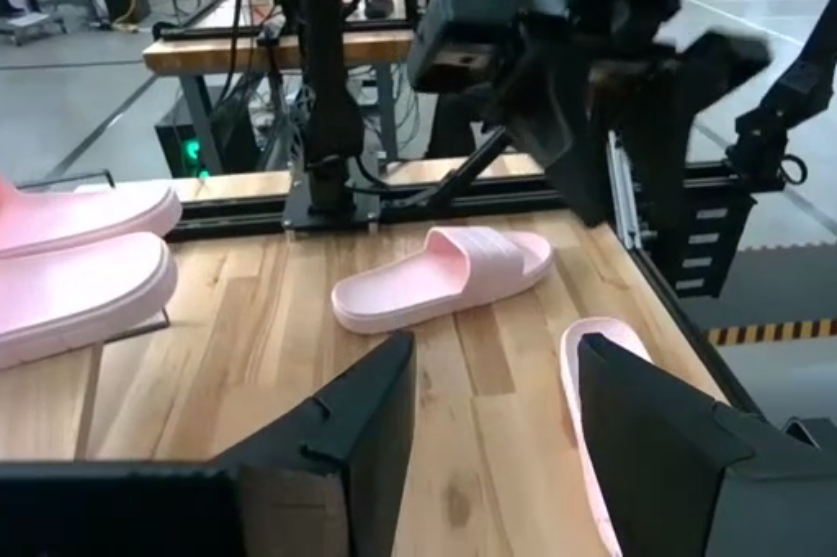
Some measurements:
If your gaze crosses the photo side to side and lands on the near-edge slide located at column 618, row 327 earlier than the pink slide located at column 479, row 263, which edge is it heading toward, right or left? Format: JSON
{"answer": "left"}
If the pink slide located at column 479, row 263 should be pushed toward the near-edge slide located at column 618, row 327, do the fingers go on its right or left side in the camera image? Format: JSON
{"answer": "left"}
